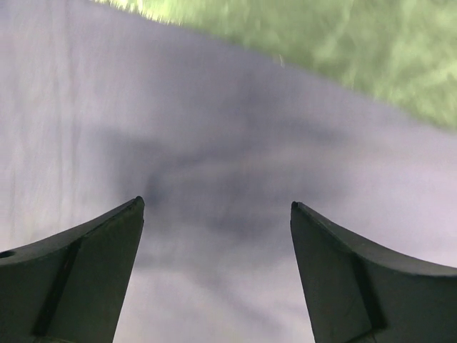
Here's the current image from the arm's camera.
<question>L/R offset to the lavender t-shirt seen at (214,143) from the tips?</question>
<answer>For the fingers to line up with the lavender t-shirt seen at (214,143), the hand should shift 0.2 centimeters to the left.</answer>
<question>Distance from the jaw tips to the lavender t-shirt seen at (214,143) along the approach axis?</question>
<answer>The approach-axis offset between the TCP and the lavender t-shirt seen at (214,143) is 3.2 centimeters.</answer>
